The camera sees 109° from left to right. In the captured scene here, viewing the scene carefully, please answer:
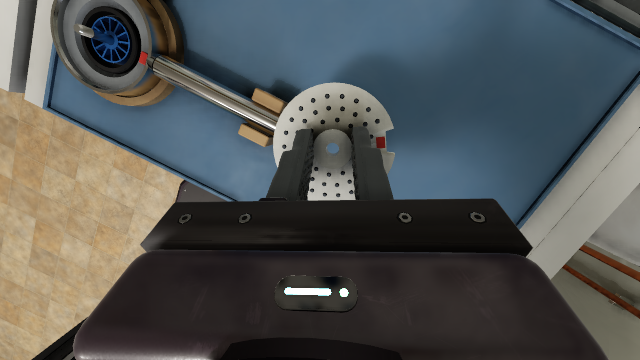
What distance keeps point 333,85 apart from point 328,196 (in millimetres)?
80

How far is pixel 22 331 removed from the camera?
165.3 centimetres

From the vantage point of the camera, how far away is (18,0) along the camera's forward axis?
0.25 metres

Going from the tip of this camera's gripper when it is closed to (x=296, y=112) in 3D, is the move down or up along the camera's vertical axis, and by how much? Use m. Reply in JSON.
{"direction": "up", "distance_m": 0.021}

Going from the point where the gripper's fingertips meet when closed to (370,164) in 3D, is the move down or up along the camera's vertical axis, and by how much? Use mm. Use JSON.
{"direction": "down", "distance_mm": 20}

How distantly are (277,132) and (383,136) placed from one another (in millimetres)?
76

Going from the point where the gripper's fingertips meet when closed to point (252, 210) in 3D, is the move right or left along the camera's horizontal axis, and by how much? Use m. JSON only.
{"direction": "left", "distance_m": 0.031}

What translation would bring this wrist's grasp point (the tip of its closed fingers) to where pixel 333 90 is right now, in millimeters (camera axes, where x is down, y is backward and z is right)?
(-34, 2, 1)

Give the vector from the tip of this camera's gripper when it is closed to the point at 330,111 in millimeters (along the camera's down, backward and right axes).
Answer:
(-21, -1, -1)

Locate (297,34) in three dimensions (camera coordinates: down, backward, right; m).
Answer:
(-0.143, -0.227, -0.022)

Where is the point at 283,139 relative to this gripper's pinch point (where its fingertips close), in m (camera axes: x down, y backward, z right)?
(-0.002, -0.009, -0.036)

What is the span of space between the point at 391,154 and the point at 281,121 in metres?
0.08

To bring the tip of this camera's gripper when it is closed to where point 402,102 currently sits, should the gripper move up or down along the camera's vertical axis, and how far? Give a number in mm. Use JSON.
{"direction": "up", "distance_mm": 51}

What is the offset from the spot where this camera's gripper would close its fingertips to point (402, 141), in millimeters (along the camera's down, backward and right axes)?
(-13, -81, 78)

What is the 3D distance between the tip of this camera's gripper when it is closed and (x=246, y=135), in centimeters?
10.2

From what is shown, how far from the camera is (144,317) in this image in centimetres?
5.2

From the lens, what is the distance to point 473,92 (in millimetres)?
226

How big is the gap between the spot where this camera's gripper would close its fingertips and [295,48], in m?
0.13

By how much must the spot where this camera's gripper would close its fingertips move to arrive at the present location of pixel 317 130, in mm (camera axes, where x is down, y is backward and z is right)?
(-8, -5, -10)

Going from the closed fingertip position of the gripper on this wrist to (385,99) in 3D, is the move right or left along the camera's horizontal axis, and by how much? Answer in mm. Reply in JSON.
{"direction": "right", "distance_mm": 58}
